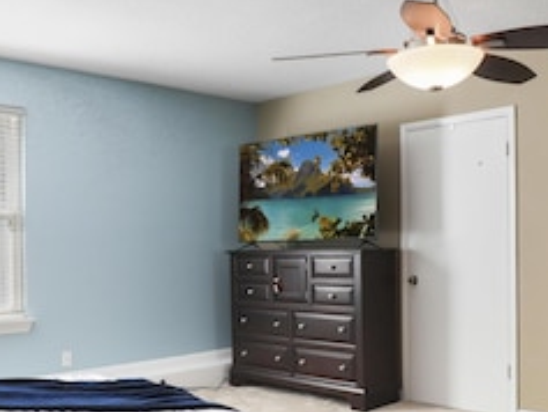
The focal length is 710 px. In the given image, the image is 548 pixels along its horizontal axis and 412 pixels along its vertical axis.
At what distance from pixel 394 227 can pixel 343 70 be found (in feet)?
4.12

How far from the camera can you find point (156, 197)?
571cm

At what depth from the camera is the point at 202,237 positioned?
19.8 ft

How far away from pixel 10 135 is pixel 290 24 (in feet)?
6.94

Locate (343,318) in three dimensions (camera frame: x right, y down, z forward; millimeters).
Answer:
(504, 830, 5179)

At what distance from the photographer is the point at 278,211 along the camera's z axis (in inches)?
233

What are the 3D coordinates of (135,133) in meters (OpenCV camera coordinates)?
(-1.09, -0.56, 5.60)

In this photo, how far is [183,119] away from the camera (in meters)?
5.95

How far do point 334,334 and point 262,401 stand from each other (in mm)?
736

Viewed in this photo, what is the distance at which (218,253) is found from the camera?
6166mm

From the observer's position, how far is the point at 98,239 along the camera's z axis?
17.5ft

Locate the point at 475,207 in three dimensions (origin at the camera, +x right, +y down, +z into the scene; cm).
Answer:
(139, 2, 496)

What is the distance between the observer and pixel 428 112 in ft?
17.3

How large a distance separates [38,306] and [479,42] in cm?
348

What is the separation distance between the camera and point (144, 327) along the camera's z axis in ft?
18.2

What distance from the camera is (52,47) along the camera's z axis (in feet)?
15.3

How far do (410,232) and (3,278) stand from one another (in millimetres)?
2942

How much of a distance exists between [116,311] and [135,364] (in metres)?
0.45
